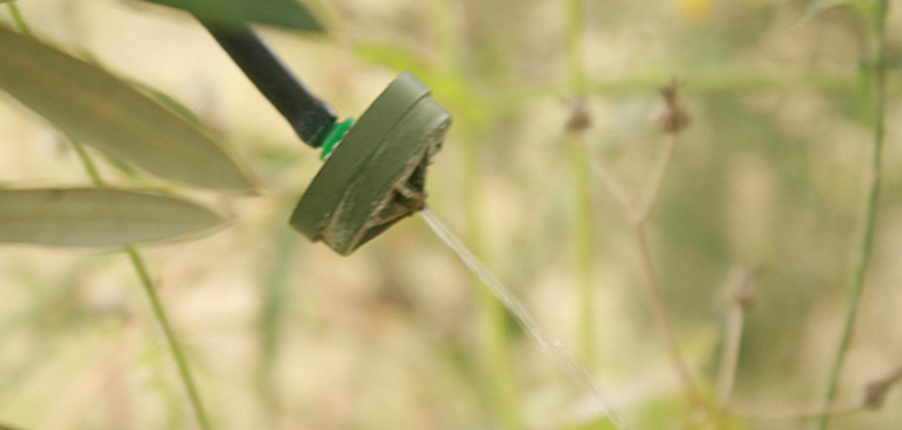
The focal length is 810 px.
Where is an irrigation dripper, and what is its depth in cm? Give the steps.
Pixel: (350, 146)
Edges: (209, 23), (413, 212)
Apparent size = √((413 - 209)² + (212 - 23)²) = 278 px
Real size ≈ 4.5 cm
Depth = focal length · real size / apparent size = 810 · 4.5 / 278 = 13.1 cm
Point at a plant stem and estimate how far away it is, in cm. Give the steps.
Pixel: (646, 260)
Edges: (586, 142), (692, 403)
Apparent size = √((692 - 586)² + (403 - 142)²) = 282 px
Real size ≈ 7.2 cm
Depth = focal length · real size / apparent size = 810 · 7.2 / 282 = 20.7 cm
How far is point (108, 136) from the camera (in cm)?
14.4
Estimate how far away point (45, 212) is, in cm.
14.4
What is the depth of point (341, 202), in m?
0.132
